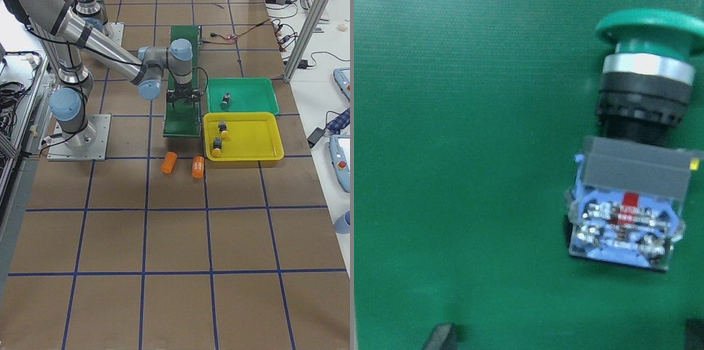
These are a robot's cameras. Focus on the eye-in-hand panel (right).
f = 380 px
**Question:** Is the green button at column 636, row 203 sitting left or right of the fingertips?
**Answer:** Right.

